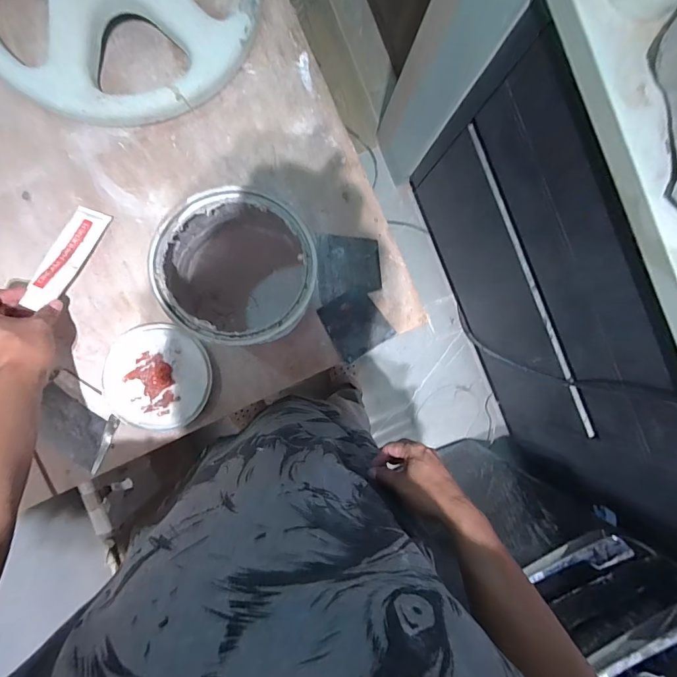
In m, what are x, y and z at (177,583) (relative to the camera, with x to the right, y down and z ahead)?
(-0.113, 0.173, 0.276)

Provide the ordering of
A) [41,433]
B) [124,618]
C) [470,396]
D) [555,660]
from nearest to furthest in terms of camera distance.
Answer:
[124,618] < [555,660] < [41,433] < [470,396]

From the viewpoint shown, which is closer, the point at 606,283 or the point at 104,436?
the point at 104,436

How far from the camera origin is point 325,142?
60.2 cm

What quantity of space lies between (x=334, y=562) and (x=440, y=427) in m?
1.159

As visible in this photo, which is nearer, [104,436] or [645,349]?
[104,436]

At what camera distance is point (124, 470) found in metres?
0.862

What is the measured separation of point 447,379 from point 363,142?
89.5cm

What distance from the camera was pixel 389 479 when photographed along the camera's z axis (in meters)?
0.520

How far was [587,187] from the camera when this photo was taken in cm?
67.1

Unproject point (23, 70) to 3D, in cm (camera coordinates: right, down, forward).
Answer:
(-41.4, -35.3, 51.5)

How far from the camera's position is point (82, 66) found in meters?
0.524

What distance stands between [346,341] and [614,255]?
48.3cm

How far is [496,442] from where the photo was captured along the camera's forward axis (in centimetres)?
136.1

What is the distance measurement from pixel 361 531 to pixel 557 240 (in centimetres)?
71.1

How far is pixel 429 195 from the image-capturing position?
1248mm

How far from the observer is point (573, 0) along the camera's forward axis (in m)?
0.558

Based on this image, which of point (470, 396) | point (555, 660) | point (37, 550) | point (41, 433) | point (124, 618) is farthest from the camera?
point (470, 396)

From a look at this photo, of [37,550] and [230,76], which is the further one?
[37,550]

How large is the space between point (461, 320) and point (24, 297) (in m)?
1.204

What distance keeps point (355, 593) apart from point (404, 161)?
1.272m

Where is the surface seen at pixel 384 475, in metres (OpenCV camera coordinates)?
(0.062, 0.186, 0.534)

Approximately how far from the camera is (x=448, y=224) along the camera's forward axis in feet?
3.979
